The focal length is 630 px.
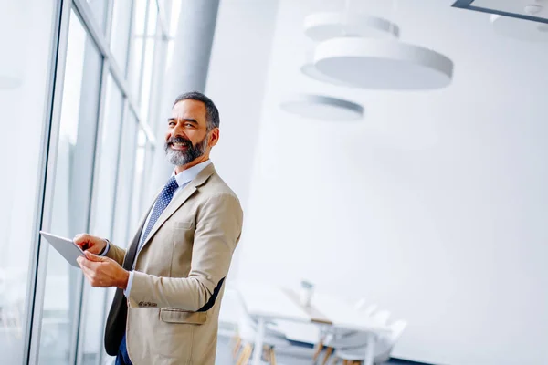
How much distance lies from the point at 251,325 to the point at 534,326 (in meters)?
4.44

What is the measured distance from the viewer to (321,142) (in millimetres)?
8891

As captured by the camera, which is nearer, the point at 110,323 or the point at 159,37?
the point at 110,323

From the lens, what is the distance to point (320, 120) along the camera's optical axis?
895 cm

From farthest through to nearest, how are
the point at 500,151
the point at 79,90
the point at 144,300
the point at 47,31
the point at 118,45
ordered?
the point at 500,151
the point at 118,45
the point at 79,90
the point at 47,31
the point at 144,300

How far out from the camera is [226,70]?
9516 millimetres

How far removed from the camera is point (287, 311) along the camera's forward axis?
575cm

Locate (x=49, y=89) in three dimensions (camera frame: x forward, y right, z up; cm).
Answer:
(253, -90, 37)

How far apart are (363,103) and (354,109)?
186 centimetres

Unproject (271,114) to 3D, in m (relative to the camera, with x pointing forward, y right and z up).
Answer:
(9.00, -0.03, 0.97)

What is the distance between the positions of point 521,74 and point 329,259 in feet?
12.1

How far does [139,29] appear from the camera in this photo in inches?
228

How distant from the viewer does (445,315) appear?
869 centimetres

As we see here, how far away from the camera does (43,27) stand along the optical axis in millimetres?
2412

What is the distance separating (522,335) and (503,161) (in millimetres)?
2380

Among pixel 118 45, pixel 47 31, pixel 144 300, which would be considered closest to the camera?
pixel 144 300

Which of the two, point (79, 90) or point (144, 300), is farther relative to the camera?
point (79, 90)

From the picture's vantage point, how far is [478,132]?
8.70m

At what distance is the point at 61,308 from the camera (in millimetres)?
3451

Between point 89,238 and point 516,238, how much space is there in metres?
7.49

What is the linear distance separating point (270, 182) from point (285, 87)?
138 cm

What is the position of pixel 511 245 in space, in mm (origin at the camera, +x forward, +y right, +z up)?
(8586, 3232, -850)

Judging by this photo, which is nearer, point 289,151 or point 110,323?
point 110,323
